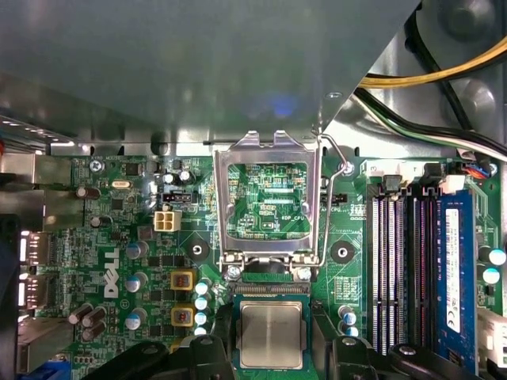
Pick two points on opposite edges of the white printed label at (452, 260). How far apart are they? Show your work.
Actual span: about 5.3 cm
Edge pixels: (452, 209), (453, 329)
Span in pixels = sqrt((453 - 452)^2 + (329 - 209)^2) = 120 px
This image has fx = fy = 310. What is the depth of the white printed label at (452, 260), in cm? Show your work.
Depth = focal length * actual span / span in pixels = 310 * 5.3 / 120 = 13.7 cm
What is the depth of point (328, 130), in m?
0.172
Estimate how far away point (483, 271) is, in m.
0.151
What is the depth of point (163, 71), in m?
0.081
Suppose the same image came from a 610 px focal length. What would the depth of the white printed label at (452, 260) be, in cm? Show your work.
Depth = focal length * actual span / span in pixels = 610 * 5.3 / 120 = 26.9 cm
